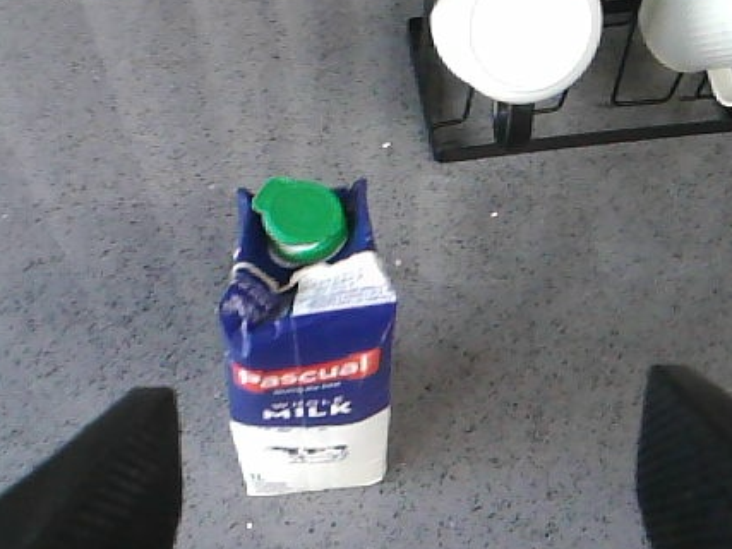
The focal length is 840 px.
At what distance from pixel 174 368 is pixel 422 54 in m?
0.29

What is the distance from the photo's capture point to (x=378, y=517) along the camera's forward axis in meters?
0.47

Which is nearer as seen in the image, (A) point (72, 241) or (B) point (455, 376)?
(B) point (455, 376)

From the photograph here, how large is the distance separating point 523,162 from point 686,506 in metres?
0.51

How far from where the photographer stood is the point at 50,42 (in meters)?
0.64

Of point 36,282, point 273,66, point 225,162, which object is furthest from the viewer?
point 273,66

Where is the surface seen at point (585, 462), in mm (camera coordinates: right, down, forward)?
(126, 108, 485)

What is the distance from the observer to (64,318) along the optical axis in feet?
1.74

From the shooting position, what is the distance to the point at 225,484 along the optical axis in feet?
1.57

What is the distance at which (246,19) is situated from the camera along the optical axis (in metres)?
0.65

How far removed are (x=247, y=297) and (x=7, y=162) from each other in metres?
0.35

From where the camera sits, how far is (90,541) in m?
0.09

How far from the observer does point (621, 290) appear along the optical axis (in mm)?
539

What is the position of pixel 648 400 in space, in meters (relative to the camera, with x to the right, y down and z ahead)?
(0.037, 0.017, 0.110)

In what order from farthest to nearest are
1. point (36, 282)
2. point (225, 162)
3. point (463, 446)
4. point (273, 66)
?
1. point (273, 66)
2. point (225, 162)
3. point (36, 282)
4. point (463, 446)

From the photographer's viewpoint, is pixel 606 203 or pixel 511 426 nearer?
pixel 511 426

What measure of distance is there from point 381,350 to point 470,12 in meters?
0.22

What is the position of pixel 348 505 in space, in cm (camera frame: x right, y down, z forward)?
(-0.9, 12.6, 47.4)

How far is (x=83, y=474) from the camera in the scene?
0.289ft

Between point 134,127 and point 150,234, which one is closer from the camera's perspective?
point 150,234

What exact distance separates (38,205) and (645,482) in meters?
0.53

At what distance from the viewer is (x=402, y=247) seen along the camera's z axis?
55.4 cm
